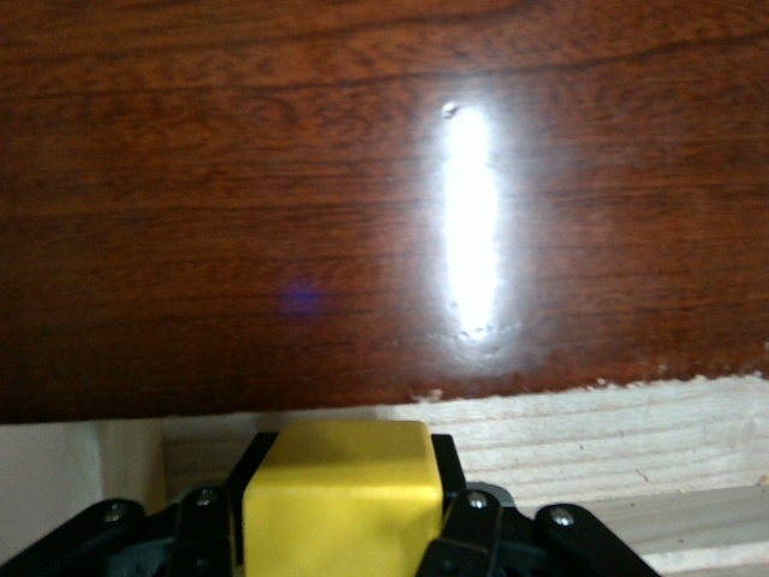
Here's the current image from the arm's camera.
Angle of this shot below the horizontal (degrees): 83°
